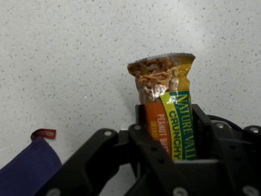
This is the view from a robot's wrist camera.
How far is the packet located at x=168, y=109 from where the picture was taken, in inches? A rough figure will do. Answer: It's 6 inches away.
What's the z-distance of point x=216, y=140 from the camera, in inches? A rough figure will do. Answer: 4 inches.
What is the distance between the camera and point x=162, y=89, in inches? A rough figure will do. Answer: Point x=162, y=89 sits about 6 inches away.
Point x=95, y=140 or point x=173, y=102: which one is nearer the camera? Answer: Point x=95, y=140 sits closer.
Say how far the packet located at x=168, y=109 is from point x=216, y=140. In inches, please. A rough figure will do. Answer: I get 2 inches.
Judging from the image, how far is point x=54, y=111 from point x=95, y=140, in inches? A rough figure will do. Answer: Straight line: 7 inches.
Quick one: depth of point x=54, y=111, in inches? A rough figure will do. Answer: Somewhere near 11 inches.
